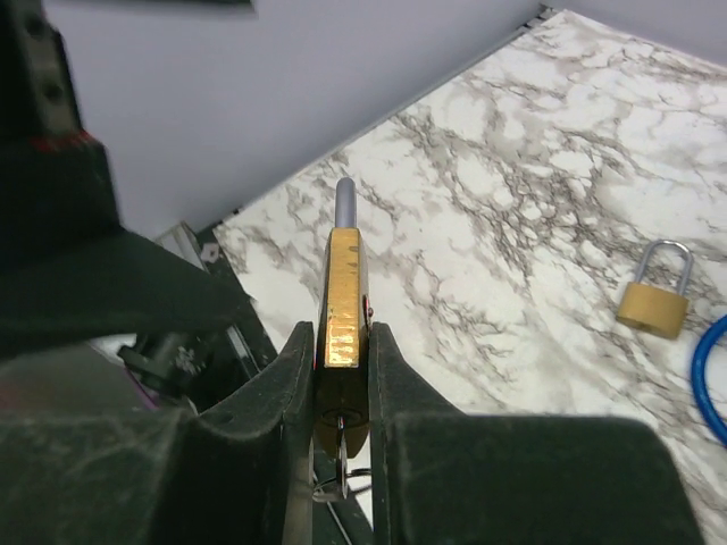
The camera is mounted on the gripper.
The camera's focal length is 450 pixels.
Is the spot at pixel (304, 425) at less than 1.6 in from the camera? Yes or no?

no

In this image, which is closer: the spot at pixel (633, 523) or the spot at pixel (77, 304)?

the spot at pixel (633, 523)

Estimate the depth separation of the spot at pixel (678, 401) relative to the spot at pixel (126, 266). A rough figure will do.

Depth difference is 10 in.

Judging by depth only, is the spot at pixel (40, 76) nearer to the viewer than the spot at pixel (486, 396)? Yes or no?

yes

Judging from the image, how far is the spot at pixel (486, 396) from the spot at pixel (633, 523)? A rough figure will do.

About 18 in apart.

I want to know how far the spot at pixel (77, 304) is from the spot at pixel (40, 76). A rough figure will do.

It comes to 3 in.

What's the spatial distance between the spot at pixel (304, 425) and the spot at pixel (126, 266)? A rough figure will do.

Just about 4 in.

